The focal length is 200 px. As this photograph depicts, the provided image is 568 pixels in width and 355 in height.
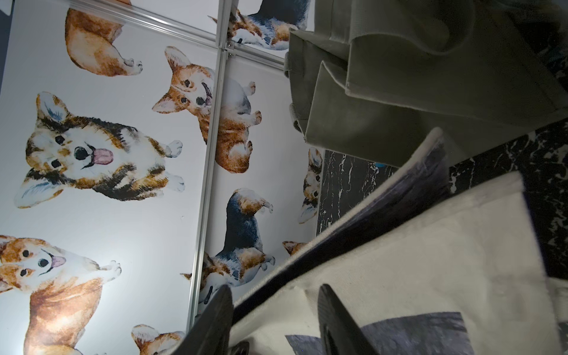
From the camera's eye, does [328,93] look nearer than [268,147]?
Yes

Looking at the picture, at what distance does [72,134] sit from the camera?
55.6 centimetres

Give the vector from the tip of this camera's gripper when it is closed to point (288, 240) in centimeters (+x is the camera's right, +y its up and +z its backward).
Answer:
(4.9, -16.9, -68.2)

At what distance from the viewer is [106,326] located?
0.60 meters

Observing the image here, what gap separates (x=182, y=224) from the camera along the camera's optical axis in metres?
0.65

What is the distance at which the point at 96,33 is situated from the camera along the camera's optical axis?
0.56 m

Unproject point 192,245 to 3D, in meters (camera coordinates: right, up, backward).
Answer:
(-0.277, -0.202, -0.658)

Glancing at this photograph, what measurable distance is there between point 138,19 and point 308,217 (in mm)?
817

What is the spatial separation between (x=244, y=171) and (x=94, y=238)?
0.47 m

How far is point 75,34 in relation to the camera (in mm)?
551

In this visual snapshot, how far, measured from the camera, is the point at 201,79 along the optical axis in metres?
0.65

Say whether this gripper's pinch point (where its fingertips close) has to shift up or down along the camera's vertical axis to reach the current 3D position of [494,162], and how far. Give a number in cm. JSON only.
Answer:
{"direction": "up", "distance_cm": 7.6}

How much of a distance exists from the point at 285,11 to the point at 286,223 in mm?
621

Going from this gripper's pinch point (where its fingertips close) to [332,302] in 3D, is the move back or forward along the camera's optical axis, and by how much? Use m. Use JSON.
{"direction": "back", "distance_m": 0.018}

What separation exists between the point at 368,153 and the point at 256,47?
0.54 meters

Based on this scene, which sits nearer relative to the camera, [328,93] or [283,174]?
[328,93]

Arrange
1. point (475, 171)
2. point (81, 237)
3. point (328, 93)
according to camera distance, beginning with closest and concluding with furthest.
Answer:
point (328, 93)
point (475, 171)
point (81, 237)

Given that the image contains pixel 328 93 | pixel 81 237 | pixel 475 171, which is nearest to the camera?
pixel 328 93

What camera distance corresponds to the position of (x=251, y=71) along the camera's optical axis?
0.70 meters

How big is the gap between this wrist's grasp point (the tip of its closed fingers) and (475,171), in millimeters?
400

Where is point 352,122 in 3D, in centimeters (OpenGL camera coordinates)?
(11.6, 8.1, -30.2)

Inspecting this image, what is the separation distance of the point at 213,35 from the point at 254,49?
133 mm

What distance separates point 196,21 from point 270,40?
0.22 metres

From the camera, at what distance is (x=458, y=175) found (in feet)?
1.12

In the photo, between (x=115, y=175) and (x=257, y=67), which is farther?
(x=257, y=67)

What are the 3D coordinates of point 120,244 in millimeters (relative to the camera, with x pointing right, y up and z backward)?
(-468, -181, -599)

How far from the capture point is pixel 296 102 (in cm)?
33.4
